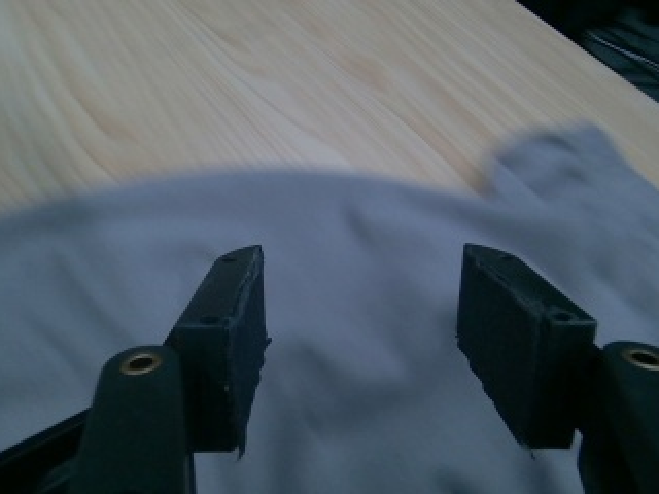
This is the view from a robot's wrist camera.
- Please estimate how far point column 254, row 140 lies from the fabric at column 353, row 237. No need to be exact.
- 9 cm
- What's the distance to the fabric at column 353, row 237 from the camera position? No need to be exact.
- 23 cm
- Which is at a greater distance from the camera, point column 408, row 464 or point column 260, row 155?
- point column 260, row 155
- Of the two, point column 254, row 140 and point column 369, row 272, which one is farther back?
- point column 254, row 140
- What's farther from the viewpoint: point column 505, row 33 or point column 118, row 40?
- point column 505, row 33
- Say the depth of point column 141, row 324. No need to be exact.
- 20 cm
